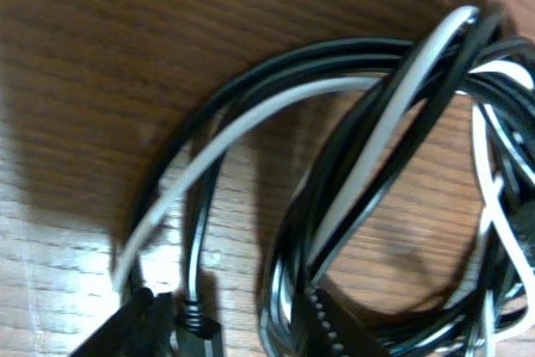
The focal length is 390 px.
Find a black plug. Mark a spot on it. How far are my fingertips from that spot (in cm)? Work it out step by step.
Where the fingertips would meet: at (229, 311), depth ≈ 9.5 cm
Black plug: at (200, 330), depth ≈ 11.2 cm
Ahead = object depth - fingertip depth = 11.2 - 9.5 = 1.7 cm
Right of the fingertips ≈ -0.9 cm
Down from the fingertips ≈ 1.2 cm
Straight-line distance = sqrt(ahead^2 + right^2 + down^2) = sqrt(1.7^2 + (-0.9)^2 + 1.2^2) = 2.3 cm
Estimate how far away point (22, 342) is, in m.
0.109
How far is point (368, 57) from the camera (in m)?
0.095
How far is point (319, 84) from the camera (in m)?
0.096
